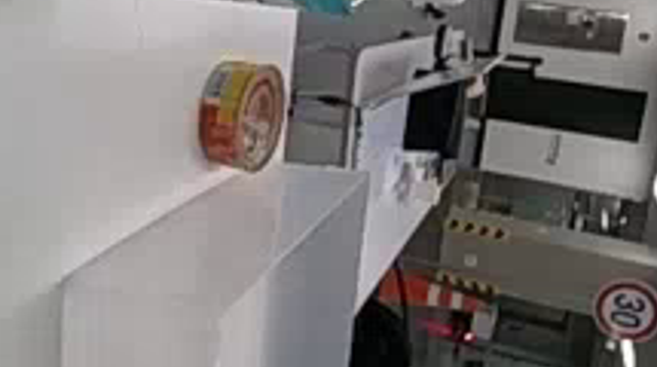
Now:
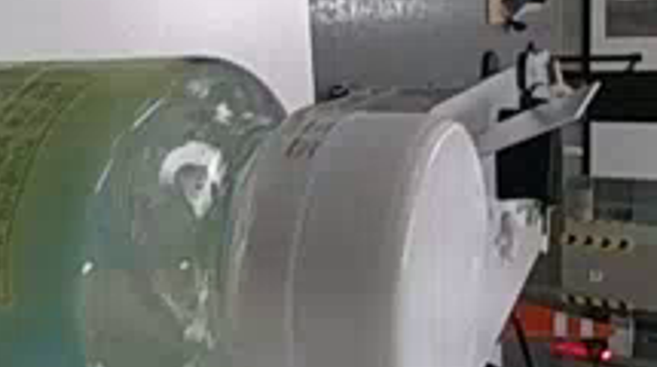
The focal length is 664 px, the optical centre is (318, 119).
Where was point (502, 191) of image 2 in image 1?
[408, 140]
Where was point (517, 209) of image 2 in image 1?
[417, 163]
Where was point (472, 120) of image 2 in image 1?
[393, 71]
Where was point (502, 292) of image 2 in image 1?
[394, 232]
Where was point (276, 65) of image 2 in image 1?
out of view
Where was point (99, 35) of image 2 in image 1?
out of view
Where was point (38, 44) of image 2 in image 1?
out of view
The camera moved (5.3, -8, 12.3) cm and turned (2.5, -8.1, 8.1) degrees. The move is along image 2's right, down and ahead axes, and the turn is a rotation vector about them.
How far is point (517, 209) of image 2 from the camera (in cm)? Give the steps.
Match in image 1: (417, 163)
Lens distortion: small
Without the rotation = (417, 163) rotated by (-2.5, 8.1, -8.1) degrees = (524, 172)
Shift in y = 172 - 209 = -37 px
Pixels from centre = 172 - 119 = 53 px
Depth = (focal length * move down - pixels from centre * move ahead) / shift = (664 * (-8) - 53 * 12.3) / (-37) = (-5312 - 651.9) / (-37) = -5963.9 / (-37) = 161.2 cm
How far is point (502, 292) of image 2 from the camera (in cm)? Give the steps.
Match in image 1: (394, 232)
Lens distortion: small
Without the rotation = (394, 232) rotated by (-2.5, 8.1, -8.1) degrees = (510, 247)
Shift in y = 247 - 292 = -45 px
Pixels from centre = 247 - 119 = 128 px
Depth = (focal length * move down - pixels from centre * move ahead) / shift = (664 * (-8) - 128 * 12.3) / (-45) = (-5312 - 1574.4) / (-45) = -6886.4 / (-45) = 153.0 cm
